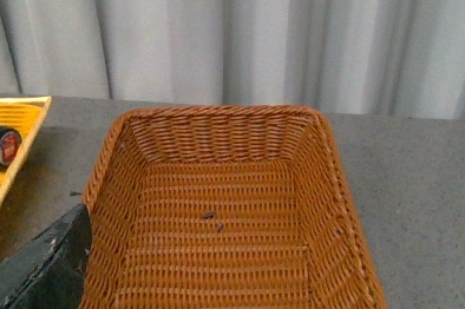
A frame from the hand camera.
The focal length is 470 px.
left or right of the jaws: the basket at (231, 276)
left

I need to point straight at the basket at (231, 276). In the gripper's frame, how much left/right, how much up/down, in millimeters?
13 to the left and 264 down

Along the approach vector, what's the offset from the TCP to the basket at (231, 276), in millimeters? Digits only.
209

